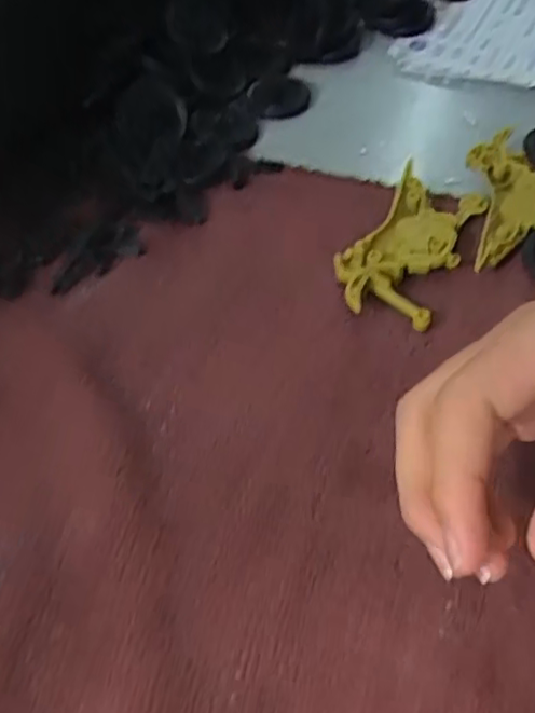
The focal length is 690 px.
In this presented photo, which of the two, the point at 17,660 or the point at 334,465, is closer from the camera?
the point at 17,660

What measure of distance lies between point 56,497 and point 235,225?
171 mm

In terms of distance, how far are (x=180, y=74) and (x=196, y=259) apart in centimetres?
13.4

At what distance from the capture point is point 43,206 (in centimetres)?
38.7

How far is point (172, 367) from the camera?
0.310 meters

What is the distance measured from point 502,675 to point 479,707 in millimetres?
13

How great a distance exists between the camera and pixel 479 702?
0.683 feet

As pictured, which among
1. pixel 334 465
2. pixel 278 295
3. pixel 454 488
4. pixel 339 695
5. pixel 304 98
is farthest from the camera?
pixel 304 98

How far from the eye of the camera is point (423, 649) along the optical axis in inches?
8.72

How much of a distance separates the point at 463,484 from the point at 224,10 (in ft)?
1.293

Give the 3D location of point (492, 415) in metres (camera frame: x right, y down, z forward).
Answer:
(0.057, 0.015, 0.172)

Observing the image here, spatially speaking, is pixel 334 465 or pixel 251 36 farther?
pixel 251 36

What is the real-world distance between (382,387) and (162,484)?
3.93 inches

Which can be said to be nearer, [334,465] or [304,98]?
[334,465]

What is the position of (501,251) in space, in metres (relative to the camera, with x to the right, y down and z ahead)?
(0.109, -0.048, 0.323)

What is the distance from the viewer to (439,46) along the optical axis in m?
0.466

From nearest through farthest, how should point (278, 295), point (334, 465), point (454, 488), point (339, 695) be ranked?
point (454, 488)
point (339, 695)
point (334, 465)
point (278, 295)

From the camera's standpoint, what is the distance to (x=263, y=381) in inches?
11.95

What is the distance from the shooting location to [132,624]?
0.760 feet

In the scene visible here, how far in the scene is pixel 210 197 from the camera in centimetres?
38.2

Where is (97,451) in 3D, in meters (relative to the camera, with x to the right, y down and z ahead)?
(-0.068, 0.039, 0.283)

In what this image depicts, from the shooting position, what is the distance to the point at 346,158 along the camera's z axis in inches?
17.41

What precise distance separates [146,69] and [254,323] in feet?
0.601
